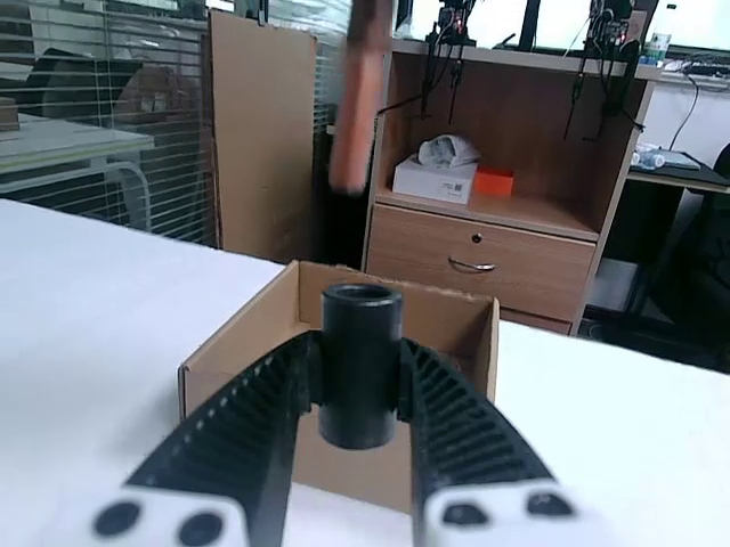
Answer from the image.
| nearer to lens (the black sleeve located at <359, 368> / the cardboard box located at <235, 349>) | the black sleeve |
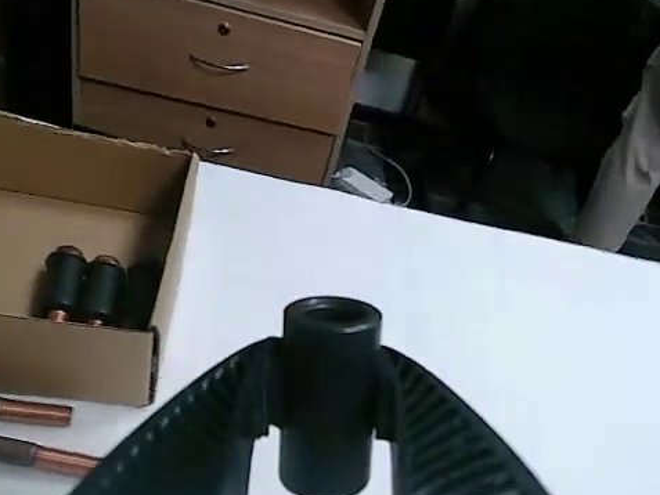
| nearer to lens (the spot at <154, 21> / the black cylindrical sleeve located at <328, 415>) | the black cylindrical sleeve located at <328, 415> |
